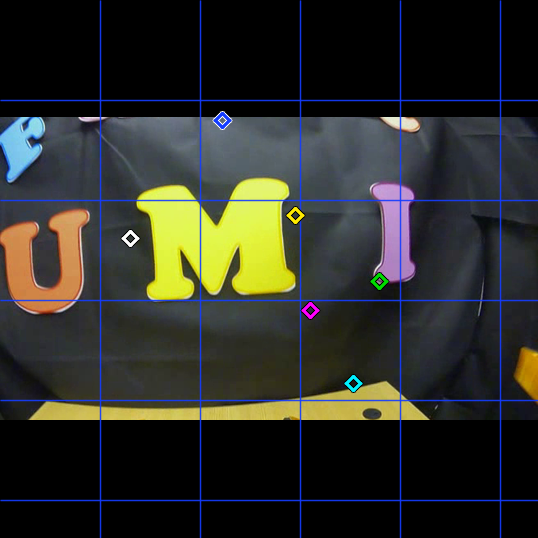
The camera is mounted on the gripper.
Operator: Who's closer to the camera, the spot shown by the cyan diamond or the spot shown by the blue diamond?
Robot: spot shown by the blue diamond
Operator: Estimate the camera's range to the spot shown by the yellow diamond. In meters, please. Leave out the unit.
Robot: 0.553
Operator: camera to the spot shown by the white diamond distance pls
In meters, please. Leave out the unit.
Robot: 0.505
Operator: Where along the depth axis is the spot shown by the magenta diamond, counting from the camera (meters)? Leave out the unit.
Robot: 0.585
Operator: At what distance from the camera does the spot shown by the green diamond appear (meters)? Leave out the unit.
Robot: 0.613
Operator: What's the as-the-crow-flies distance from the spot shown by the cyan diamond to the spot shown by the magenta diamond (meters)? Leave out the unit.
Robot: 0.314
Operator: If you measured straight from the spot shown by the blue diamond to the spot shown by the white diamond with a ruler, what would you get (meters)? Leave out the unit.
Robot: 0.379
